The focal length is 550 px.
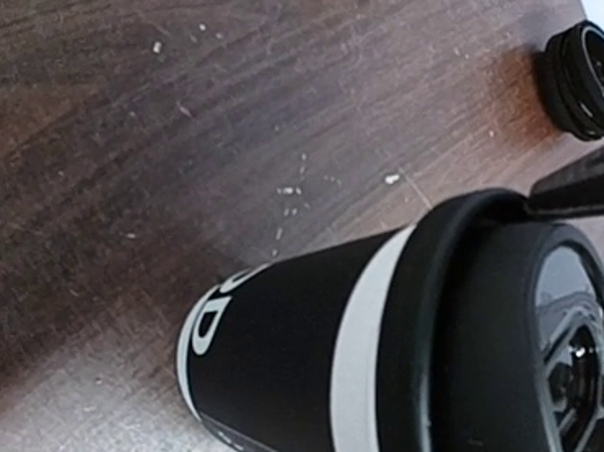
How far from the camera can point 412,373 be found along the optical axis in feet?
0.277

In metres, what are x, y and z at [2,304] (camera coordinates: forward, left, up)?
(0.146, 0.090, -0.021)

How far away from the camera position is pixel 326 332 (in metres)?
0.106

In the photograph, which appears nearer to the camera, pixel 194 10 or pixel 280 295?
pixel 280 295

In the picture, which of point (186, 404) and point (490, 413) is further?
point (186, 404)

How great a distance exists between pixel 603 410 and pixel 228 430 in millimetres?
101

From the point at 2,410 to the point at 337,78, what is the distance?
0.187 meters

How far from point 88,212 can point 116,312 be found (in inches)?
1.29

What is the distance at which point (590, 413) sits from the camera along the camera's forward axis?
103 millimetres

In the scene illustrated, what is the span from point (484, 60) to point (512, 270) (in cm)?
27.2

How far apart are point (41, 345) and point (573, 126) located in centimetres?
36.0

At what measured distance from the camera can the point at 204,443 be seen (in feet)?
0.590

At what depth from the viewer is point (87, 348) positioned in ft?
0.525

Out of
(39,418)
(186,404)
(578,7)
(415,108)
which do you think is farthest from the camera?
(578,7)

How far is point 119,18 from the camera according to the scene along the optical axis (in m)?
0.179

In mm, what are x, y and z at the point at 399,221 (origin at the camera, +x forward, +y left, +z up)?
(256, -46, 2)

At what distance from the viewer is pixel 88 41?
0.560 ft

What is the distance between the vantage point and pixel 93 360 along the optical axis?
0.528 feet

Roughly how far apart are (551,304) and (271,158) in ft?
0.459

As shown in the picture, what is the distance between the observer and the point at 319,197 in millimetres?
227

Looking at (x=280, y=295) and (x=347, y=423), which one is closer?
(x=347, y=423)

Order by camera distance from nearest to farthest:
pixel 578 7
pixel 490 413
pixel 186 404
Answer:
pixel 490 413
pixel 186 404
pixel 578 7

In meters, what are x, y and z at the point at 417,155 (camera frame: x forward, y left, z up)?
(0.270, -0.057, 0.036)
